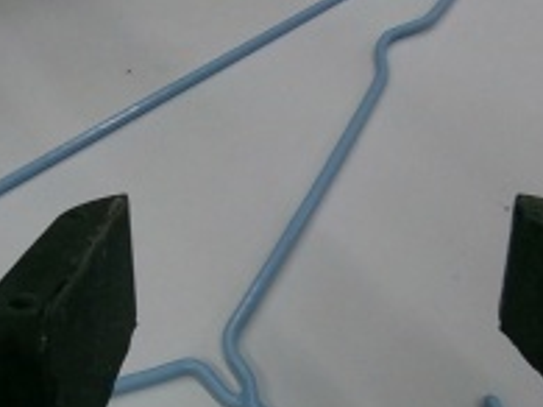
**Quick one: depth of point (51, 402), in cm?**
I'd estimate 6.8cm.

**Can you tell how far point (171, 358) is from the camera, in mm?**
I'd say 179mm.

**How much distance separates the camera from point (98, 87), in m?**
The camera is 0.244m from point (98, 87).

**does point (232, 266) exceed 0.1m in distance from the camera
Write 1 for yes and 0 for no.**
1

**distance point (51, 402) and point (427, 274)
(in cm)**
I get 14.3cm.

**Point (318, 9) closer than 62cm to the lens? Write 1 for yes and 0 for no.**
1

